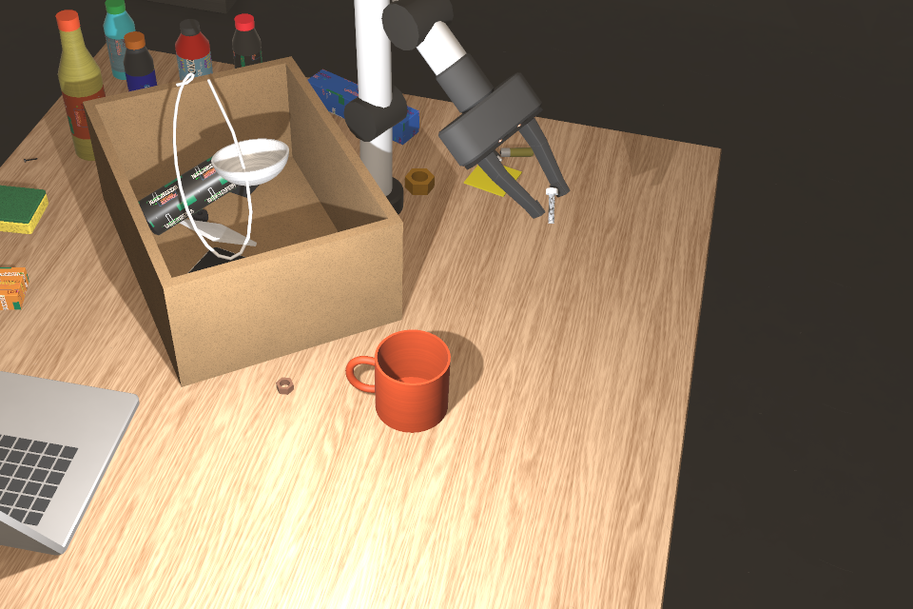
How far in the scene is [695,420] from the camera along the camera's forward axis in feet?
7.73

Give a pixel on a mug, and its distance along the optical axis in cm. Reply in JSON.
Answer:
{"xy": [408, 366], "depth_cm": 148.1}

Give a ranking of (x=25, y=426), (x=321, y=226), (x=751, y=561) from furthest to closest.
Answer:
(x=751, y=561)
(x=321, y=226)
(x=25, y=426)

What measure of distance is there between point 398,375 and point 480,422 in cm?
12.2

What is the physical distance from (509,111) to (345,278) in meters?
0.29

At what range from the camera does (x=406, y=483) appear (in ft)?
4.53

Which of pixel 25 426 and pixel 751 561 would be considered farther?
pixel 751 561

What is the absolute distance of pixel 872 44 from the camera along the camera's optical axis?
3.40m

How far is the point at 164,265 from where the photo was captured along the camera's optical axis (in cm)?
138.1

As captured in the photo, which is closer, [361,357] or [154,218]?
[361,357]

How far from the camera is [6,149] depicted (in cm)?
288.4

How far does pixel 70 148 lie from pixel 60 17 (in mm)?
233

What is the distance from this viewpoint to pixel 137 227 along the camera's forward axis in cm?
142.6

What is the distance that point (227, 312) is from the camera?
1.42 metres

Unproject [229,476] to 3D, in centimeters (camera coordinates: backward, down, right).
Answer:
(-137.8, 20.0, -26.5)

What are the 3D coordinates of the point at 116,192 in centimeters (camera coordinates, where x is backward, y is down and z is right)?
(-153.1, -14.5, -44.1)

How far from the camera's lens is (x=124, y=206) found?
58.85 inches

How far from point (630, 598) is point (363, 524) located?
1.005ft
